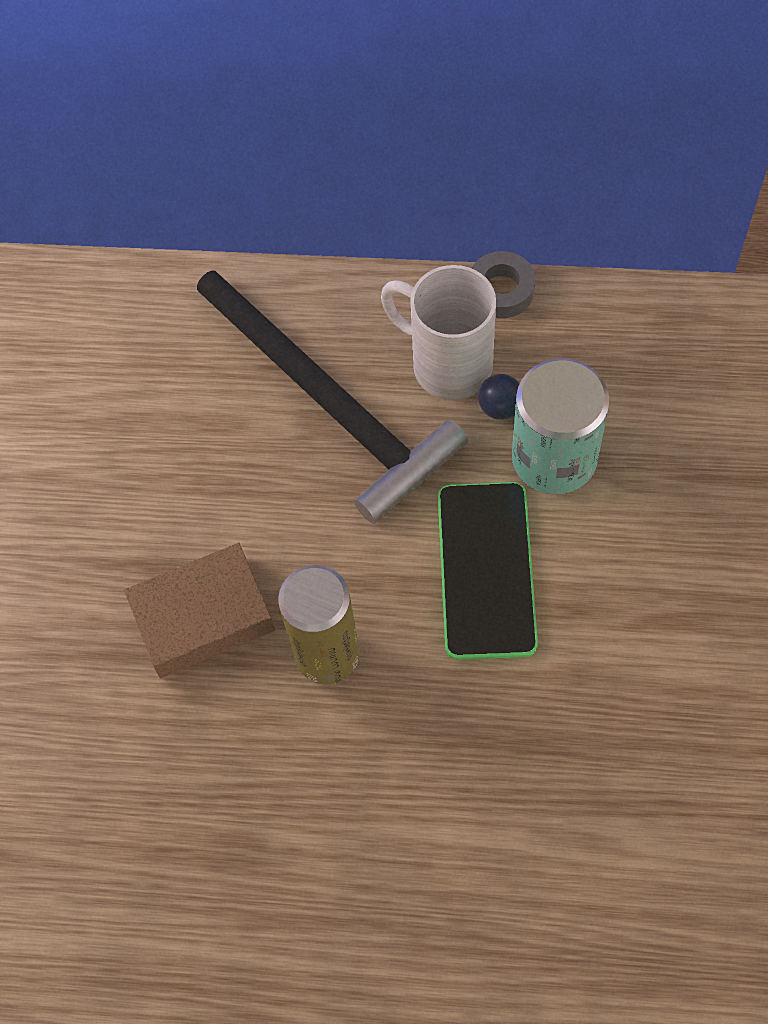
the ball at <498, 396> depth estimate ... 4.1 ft
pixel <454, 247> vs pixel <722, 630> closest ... pixel <722, 630>
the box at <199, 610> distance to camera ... 3.9 ft
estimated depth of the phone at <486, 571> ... 4.0 ft
